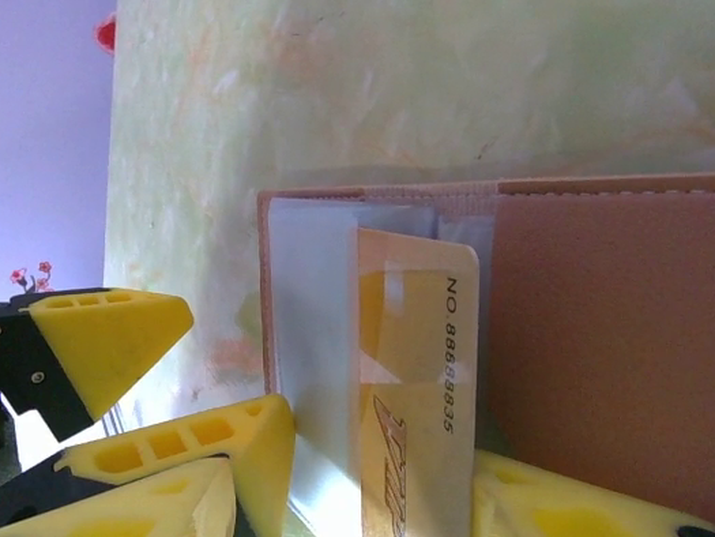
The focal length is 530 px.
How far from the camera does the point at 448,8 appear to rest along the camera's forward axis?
118 millimetres

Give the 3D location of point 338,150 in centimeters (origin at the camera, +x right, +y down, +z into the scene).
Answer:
(-0.6, -3.5, 15.6)

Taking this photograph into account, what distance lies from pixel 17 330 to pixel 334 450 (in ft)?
0.440

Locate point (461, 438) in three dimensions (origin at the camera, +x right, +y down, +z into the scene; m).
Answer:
(0.016, 0.027, 0.084)

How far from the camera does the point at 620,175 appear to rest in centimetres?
8.6

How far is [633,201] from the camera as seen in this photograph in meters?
0.083

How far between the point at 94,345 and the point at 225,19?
0.495 ft

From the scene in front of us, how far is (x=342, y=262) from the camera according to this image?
13.0 centimetres

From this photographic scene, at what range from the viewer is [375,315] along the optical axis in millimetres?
107

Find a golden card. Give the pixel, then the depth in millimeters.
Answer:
(417,408), 95 millimeters

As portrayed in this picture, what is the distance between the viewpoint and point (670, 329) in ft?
0.256

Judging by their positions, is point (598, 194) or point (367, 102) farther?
point (367, 102)

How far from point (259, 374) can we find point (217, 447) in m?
0.073

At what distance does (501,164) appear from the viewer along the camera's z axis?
0.348 feet

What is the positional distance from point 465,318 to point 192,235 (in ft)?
0.710

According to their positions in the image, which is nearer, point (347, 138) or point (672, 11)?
point (672, 11)

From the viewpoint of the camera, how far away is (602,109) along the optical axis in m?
0.089

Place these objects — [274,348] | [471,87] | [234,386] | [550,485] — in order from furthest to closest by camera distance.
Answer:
[234,386]
[274,348]
[471,87]
[550,485]
